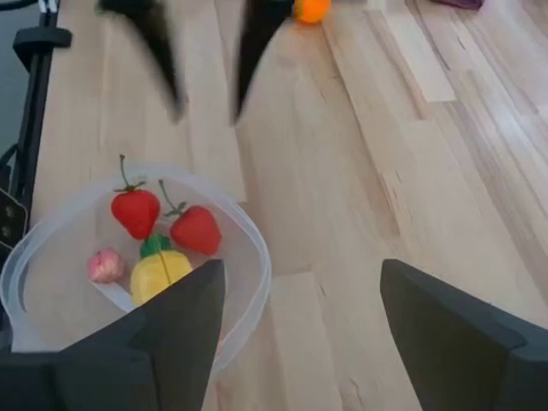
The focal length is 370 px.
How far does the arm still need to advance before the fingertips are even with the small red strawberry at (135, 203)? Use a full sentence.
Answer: In the gripper's forward direction, the gap from the tips to the small red strawberry at (135, 203) measures 7.2 in.
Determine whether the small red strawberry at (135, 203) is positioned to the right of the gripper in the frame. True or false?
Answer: False.
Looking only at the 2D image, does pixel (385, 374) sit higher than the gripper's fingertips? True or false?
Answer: False.
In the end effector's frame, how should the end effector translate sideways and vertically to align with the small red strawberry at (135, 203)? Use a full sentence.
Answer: The gripper should go 4.8 in to the left and 1.8 in down.
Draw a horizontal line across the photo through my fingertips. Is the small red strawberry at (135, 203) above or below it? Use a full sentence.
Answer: The small red strawberry at (135, 203) appears above the fingertips in the photo.
